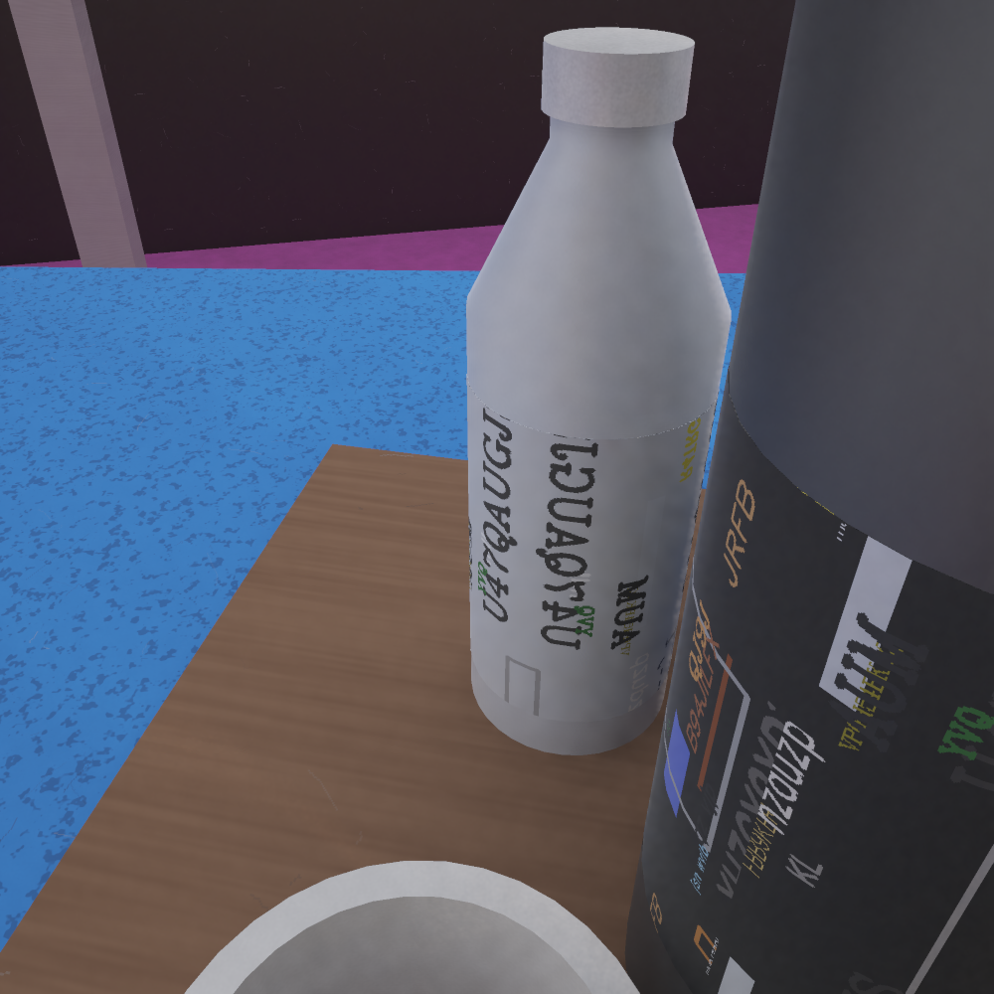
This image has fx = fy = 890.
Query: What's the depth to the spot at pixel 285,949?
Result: About 169 millimetres
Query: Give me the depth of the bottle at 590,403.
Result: About 191 millimetres
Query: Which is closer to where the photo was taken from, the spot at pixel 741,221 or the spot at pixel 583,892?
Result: The spot at pixel 583,892
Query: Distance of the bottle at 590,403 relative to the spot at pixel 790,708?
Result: About 90 millimetres
